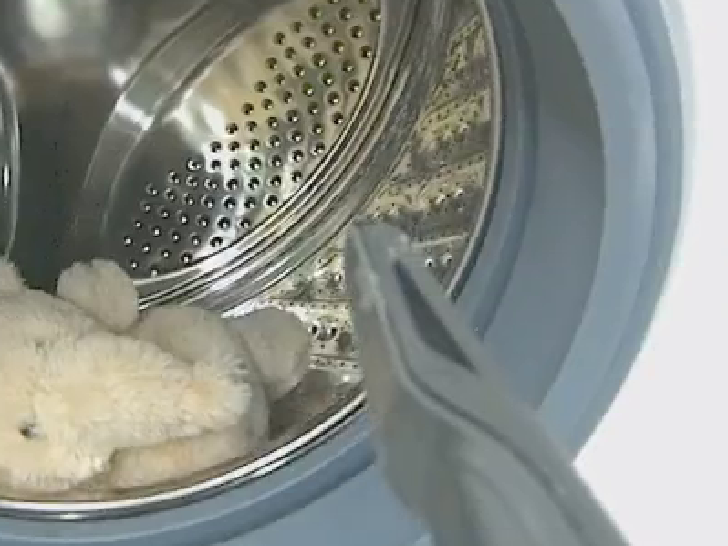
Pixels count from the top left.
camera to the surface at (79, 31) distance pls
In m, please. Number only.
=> 0.573
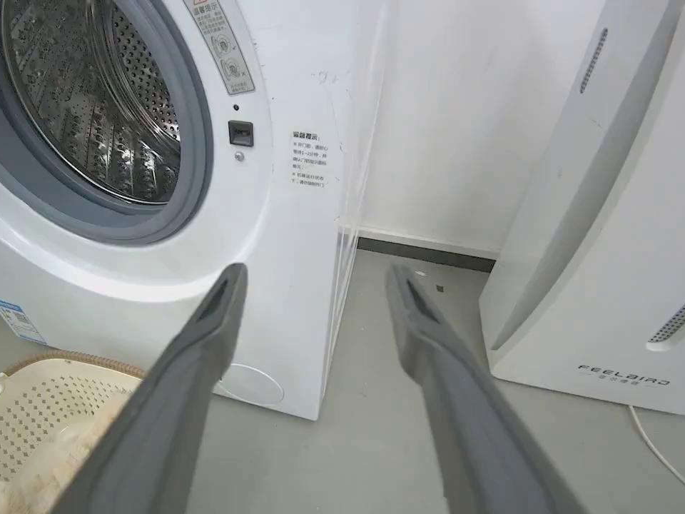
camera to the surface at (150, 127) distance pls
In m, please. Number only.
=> 0.632
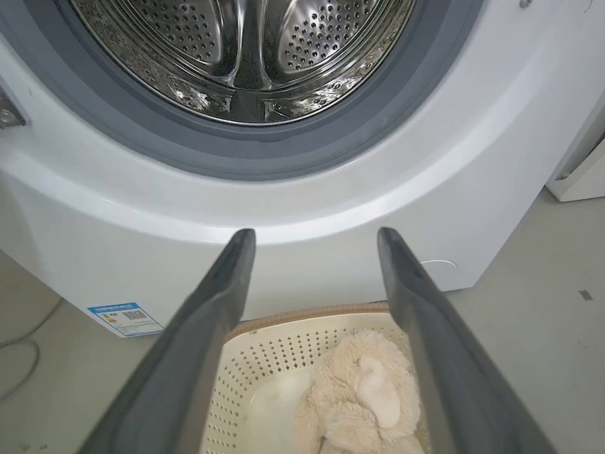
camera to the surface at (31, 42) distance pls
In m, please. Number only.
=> 0.208
